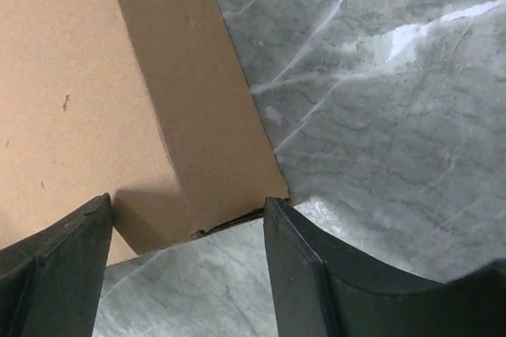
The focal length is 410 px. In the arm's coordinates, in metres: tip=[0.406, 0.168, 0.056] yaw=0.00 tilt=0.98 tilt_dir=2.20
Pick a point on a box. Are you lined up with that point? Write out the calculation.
Box: at (80, 89)
Spot straight below the gripper: (189, 205)
Gap right in the picture ≈ -0.035 m
Gap up in the picture ≈ 0.041 m
Picture right, in the arm's axes = (cos(yaw), sin(yaw)) = (cos(0.00), sin(0.00)) = (1.000, 0.000)
Picture up, in the arm's axes = (-sin(yaw), cos(yaw)) = (0.000, 1.000)
Move = gap right * picture right + gap up * picture up = -0.035 * (1.000, 0.000) + 0.041 * (0.000, 1.000) = (-0.035, 0.041) m
New position = tip + move = (0.406, 0.168) + (-0.035, 0.041) = (0.371, 0.209) m
Length of the move = sqrt((-0.035)^2 + 0.041^2) = 0.054 m
Lined up (within 0.02 m)? 0.054 >= 0.02, so no
